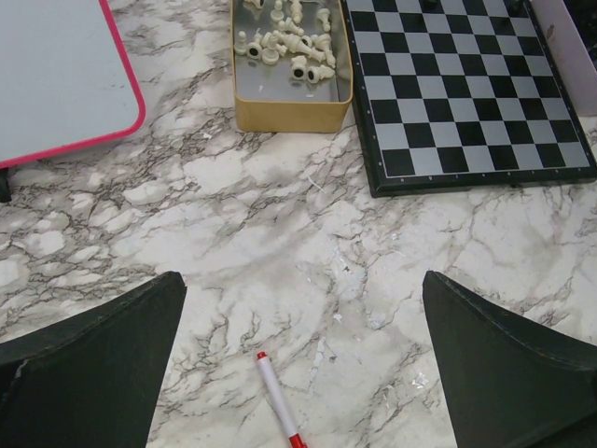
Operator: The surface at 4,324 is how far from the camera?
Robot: It's 0.337 m away.
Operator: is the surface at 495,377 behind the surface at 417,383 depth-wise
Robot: no
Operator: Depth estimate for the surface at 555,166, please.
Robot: 0.444 m.
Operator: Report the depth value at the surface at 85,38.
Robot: It's roughly 0.331 m from the lens.
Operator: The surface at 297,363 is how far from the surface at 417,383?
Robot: My estimate is 0.112 m.
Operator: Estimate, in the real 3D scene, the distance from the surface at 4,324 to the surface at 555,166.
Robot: I'd say 0.563 m.
